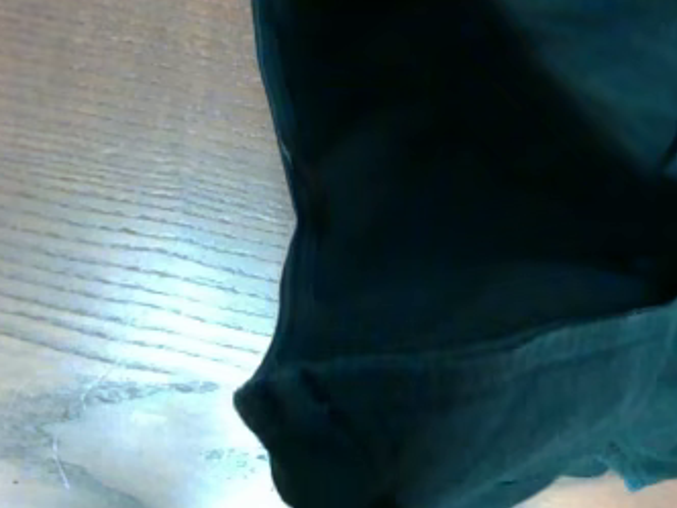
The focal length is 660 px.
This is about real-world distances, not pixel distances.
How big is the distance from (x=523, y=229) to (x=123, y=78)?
151mm

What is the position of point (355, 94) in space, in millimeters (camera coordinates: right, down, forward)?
(6, -56, 238)

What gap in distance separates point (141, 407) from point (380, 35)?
166mm

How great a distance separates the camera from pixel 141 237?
0.242 meters

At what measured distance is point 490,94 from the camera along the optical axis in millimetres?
241

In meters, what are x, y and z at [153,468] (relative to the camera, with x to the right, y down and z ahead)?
(-0.075, 0.087, 0.264)

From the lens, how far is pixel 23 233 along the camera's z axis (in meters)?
0.239

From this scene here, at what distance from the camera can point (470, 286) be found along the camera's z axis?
234 millimetres

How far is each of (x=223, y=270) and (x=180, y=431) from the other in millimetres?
69

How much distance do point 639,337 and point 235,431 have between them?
0.158 metres

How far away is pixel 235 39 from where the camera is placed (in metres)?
0.228

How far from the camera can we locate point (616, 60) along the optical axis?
23.9 cm

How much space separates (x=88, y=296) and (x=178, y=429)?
63 mm

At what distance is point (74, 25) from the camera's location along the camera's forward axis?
22.4cm

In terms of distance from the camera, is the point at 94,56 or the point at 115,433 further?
the point at 115,433

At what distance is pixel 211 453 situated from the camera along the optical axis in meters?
0.263

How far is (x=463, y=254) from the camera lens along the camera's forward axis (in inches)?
9.39

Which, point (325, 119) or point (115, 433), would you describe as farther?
point (115, 433)

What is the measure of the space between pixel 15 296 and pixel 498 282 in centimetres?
17.7

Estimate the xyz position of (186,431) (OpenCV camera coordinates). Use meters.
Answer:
(-0.061, 0.071, 0.260)
